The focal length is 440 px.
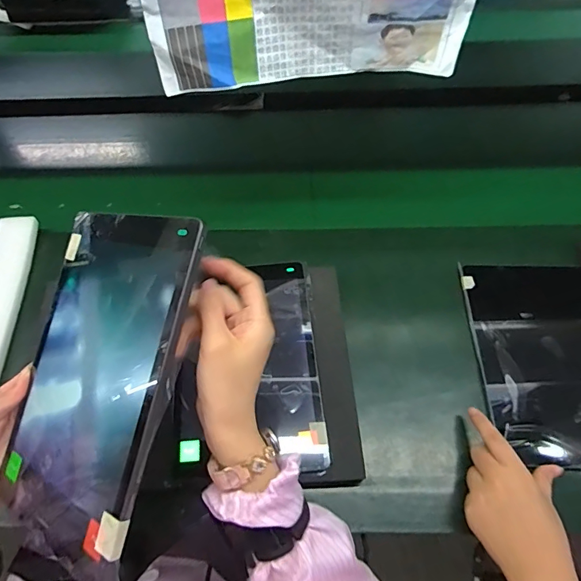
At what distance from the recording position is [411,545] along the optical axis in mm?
1167

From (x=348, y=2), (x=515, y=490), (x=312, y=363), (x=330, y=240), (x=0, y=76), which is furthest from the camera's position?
(x=0, y=76)

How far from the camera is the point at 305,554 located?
316mm

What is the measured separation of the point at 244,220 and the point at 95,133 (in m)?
0.375

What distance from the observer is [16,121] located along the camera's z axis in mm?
796

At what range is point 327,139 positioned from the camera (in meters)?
0.885

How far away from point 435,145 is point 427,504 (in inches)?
25.17

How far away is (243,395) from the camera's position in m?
0.322

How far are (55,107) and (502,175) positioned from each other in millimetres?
820

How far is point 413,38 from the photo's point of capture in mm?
436

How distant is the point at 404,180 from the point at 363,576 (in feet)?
1.892

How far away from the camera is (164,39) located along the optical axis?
1.316 feet

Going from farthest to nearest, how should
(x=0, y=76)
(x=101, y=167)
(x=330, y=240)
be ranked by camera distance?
(x=0, y=76) > (x=101, y=167) > (x=330, y=240)

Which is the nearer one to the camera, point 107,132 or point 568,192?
point 568,192

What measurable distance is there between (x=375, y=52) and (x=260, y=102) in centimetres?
46.8

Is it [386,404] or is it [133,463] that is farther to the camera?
[386,404]

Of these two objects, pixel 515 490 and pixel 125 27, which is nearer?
pixel 515 490

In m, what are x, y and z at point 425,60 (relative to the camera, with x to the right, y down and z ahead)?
(0.139, -0.238, 0.453)

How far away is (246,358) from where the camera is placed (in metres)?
0.324

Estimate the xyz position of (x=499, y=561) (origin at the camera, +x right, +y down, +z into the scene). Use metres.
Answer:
(0.198, 0.258, 0.439)

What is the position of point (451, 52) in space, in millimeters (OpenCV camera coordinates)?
(159, -235, 434)

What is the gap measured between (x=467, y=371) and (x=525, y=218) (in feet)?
0.932

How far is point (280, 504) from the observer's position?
0.311 metres
